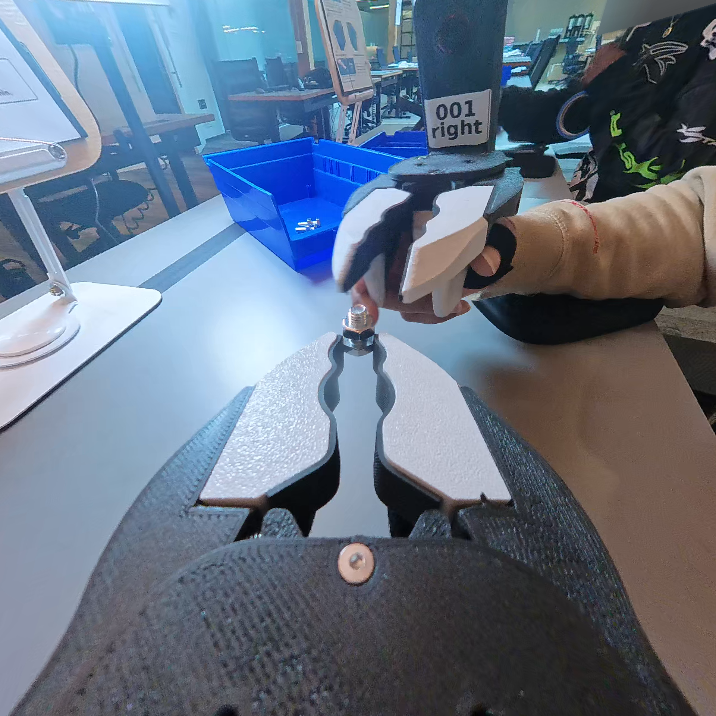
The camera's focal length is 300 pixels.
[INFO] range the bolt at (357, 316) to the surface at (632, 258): 300mm
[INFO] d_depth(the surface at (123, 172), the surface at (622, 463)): 3533mm
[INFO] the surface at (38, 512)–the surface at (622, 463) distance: 397mm
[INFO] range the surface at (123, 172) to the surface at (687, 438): 5290mm
